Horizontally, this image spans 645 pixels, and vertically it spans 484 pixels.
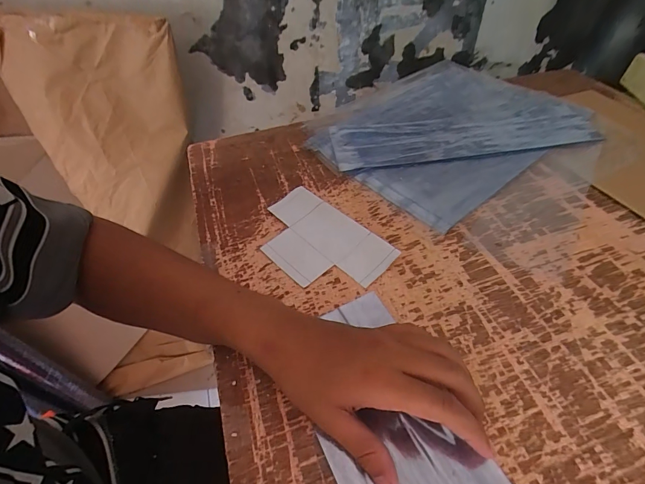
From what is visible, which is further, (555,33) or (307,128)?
(555,33)

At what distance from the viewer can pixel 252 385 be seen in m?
0.294

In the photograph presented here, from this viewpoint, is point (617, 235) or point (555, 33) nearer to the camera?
point (617, 235)

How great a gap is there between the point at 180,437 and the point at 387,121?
0.531 meters

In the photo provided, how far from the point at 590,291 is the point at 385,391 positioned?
0.855 ft

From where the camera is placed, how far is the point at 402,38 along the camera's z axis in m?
0.891

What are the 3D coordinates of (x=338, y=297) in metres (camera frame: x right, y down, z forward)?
(0.016, 0.057, 0.351)

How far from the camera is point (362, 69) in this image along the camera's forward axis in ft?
3.035

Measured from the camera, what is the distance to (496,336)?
1.032ft

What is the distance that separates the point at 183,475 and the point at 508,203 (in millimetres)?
493

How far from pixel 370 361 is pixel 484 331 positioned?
14.3 centimetres

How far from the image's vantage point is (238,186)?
48.4 centimetres

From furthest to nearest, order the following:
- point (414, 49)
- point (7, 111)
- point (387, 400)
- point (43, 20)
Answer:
point (414, 49), point (7, 111), point (43, 20), point (387, 400)

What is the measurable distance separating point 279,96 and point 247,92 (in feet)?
0.285

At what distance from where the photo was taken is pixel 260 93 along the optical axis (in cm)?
92.3

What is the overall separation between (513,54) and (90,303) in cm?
122.5

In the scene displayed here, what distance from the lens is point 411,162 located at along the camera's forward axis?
483 millimetres

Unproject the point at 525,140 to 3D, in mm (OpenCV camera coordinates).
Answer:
(301, -151, 506)

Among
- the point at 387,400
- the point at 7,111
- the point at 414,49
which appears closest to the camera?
the point at 387,400

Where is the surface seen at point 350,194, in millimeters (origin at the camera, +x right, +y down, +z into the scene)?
(37, -64, 459)

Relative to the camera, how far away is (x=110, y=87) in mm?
705

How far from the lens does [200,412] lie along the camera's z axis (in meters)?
0.461

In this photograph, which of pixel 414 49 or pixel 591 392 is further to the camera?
pixel 414 49
